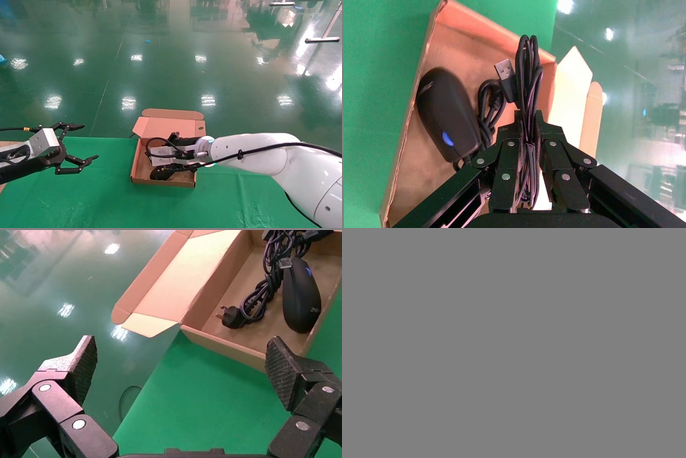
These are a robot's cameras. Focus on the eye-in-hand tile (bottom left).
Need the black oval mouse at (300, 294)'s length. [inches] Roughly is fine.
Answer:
4 in.
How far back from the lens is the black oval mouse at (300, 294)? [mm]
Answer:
336 mm.
